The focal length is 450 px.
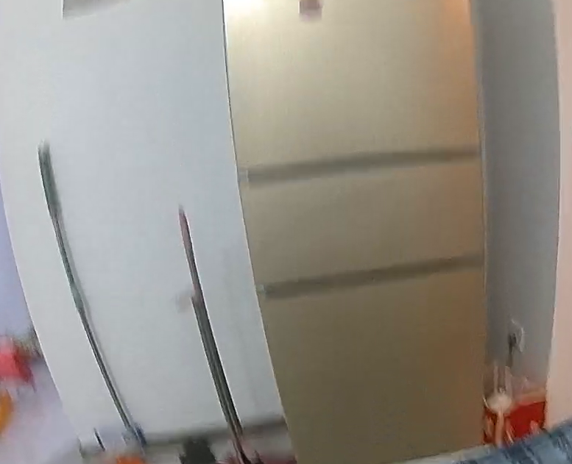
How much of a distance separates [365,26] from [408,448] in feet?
3.398

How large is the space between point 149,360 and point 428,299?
1.049 metres

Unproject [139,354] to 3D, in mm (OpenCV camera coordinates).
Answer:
(-545, 406, 1542)

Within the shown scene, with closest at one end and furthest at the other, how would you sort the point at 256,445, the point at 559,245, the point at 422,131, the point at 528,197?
the point at 422,131 → the point at 559,245 → the point at 528,197 → the point at 256,445

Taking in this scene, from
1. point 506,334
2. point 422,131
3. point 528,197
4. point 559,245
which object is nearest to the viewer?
point 422,131

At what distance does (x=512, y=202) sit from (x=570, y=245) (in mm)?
279

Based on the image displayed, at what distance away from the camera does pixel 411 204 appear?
0.940 m

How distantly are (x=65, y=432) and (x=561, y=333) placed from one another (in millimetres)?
2109

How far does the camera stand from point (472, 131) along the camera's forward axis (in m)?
0.914

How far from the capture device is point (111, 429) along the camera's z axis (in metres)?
1.600

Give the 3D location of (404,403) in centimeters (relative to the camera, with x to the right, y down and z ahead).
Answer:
(28.7, 42.2, 103.1)

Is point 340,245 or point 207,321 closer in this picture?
point 340,245

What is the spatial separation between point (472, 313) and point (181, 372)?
41.40 inches

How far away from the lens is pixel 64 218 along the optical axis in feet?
4.756

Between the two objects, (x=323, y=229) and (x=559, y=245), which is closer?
(x=323, y=229)

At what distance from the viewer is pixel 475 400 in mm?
1032

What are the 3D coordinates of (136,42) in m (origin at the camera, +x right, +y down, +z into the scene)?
(-0.516, -0.638, 1.349)

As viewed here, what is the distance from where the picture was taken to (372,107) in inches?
35.62

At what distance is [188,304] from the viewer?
113.0 cm

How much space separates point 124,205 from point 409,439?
44.89 inches

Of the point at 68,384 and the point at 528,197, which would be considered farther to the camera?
the point at 68,384

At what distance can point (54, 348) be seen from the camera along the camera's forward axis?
5.022ft

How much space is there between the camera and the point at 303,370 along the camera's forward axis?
1.012 m
